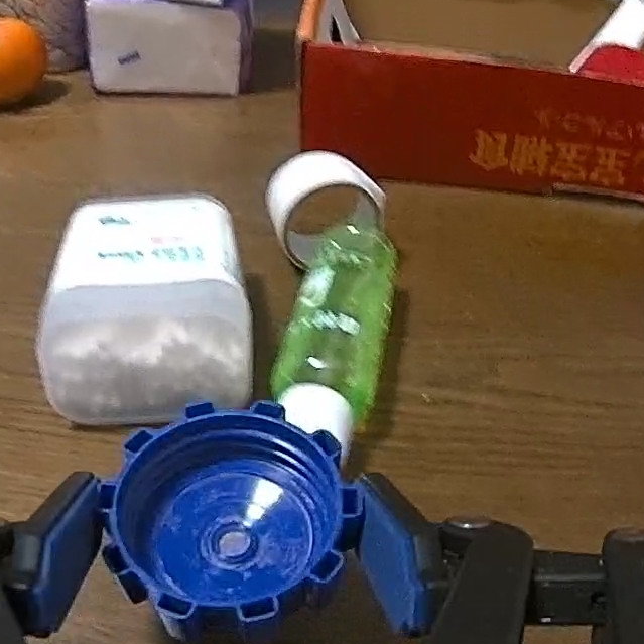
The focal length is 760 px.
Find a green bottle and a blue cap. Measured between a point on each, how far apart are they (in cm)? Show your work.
Green bottle: pixel (326, 372), depth ≈ 22.9 cm
Blue cap: pixel (231, 513), depth ≈ 15.6 cm
Gap across the image ≈ 3.7 cm
Depth gap = 22.9 - 15.6 = 7.3 cm
Distance = √(gap across the image² + depth gap²) = √(3.7² + 7.3²) = 8.2 cm
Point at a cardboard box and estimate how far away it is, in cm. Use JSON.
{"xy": [426, 77], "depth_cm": 34.6}
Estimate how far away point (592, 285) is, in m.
0.31
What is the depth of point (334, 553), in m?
0.13
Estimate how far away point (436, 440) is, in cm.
24.2
